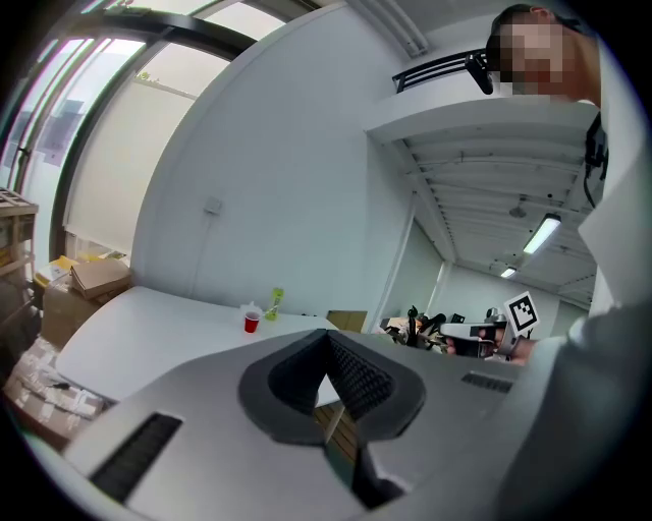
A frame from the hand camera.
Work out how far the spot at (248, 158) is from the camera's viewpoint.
70.6 centimetres

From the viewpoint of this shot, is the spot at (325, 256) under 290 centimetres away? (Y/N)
Y

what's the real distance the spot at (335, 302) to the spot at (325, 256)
46.9 centimetres

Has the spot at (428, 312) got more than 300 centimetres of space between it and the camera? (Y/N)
Y

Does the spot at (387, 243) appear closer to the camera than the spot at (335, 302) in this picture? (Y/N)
N

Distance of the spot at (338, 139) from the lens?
102.2 centimetres

